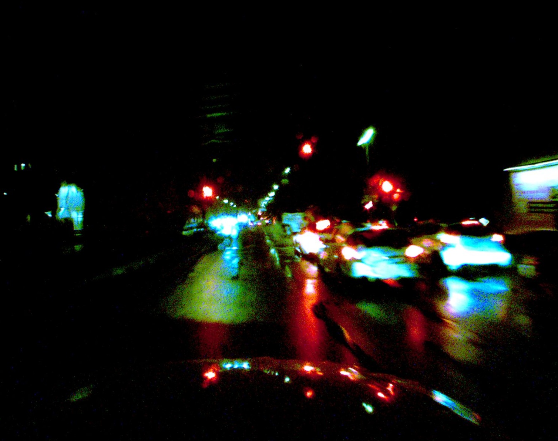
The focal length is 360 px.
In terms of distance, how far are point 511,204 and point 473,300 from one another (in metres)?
8.92

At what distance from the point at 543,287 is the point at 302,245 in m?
8.17

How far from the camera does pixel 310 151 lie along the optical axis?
23.9 m

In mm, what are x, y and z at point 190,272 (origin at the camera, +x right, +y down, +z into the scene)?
(-2615, 1502, 10331)

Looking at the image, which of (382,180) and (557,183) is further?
(382,180)

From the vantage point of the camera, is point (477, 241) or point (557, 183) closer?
point (477, 241)

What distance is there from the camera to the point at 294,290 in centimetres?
771

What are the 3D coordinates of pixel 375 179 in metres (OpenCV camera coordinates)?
(10.20, -4.33, 40.76)

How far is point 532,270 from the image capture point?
7.39 m

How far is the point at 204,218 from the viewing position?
23193 mm

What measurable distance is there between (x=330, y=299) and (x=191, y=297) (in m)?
2.70

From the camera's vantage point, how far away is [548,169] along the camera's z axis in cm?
1515

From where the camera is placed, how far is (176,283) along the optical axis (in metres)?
8.40

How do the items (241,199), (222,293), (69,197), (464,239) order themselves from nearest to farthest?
(222,293)
(69,197)
(464,239)
(241,199)

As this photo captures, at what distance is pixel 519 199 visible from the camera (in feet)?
54.6

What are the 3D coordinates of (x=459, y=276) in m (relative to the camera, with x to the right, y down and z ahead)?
(4.66, 1.45, 10.21)

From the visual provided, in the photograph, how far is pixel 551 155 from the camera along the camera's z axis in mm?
15045

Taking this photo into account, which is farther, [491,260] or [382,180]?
[382,180]

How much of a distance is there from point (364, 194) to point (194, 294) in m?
35.9

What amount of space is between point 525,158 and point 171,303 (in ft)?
52.7

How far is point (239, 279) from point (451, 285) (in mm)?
4793

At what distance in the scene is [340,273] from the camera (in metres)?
8.48

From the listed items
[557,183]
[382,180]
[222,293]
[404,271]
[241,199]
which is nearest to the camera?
[222,293]
